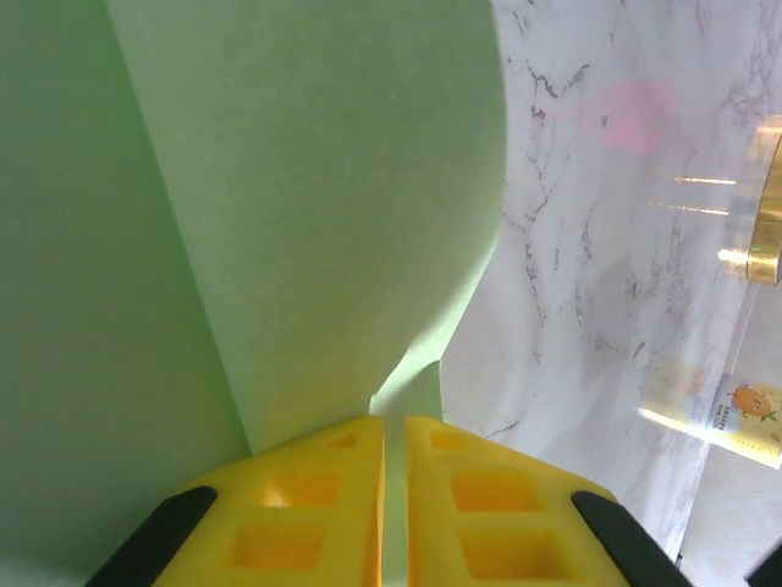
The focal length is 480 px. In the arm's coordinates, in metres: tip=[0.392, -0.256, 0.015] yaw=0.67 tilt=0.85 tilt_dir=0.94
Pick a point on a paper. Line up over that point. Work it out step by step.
Paper: pixel (304, 184)
Spot straight below the gripper: (381, 433)
Gap right in the image ≈ -0.016 m
Gap up in the image ≈ 0.050 m
Image right, in the arm's axes = (cos(yaw), sin(yaw)) = (cos(0.67), sin(0.67)) = (0.784, 0.621)
Image up, in the arm's axes = (-sin(yaw), cos(yaw)) = (-0.621, 0.784)
Move = gap right × image right + gap up × image up = -0.016 × (0.784, 0.621) + 0.050 × (-0.621, 0.784) = (-0.044, 0.029) m
Target = tip + move = (0.392, -0.256) + (-0.044, 0.029) = (0.348, -0.227) m
Distance to move = √((-0.044)² + 0.029²) = 0.053 m
Lined up before moving (within 0.02 m)? 0.053 ≥ 0.02, so no
